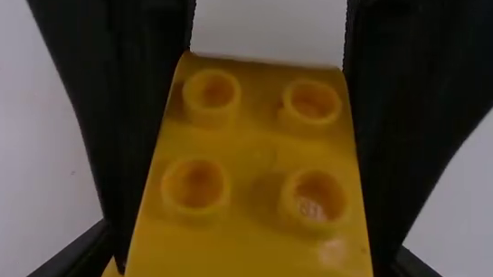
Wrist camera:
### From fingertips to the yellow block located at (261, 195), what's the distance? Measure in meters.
Distance is 0.05 meters.

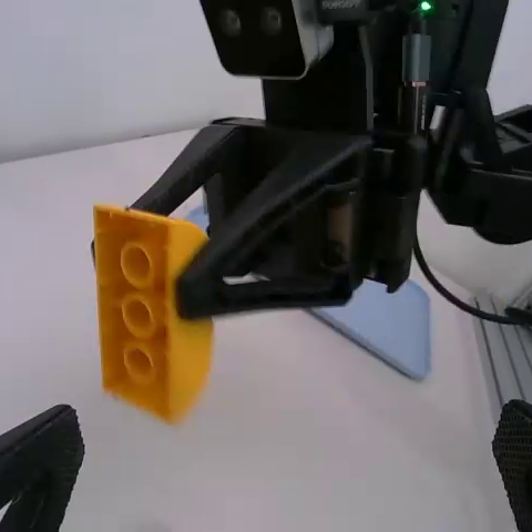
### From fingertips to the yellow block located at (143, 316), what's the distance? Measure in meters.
Distance is 0.06 meters.

